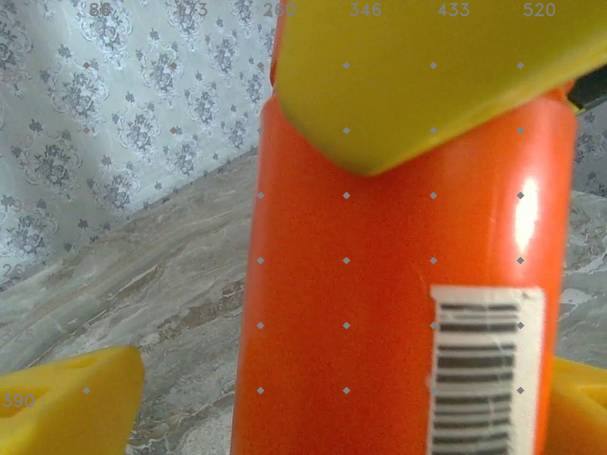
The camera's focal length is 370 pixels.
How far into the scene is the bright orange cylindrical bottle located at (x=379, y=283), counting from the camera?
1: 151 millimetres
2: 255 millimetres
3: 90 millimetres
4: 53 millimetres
4
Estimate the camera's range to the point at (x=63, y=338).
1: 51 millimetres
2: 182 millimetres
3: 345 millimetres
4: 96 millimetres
3
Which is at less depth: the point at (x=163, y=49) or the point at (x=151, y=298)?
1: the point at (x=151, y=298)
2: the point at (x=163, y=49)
1
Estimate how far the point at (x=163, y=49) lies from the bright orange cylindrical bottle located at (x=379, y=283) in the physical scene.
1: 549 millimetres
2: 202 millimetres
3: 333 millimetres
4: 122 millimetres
1
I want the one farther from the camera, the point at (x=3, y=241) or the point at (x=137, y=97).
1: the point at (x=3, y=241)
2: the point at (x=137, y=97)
2
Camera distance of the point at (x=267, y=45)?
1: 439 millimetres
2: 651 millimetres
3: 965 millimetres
2
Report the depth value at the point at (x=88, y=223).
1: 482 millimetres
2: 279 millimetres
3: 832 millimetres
1
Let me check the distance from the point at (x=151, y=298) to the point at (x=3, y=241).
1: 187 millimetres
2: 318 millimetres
1
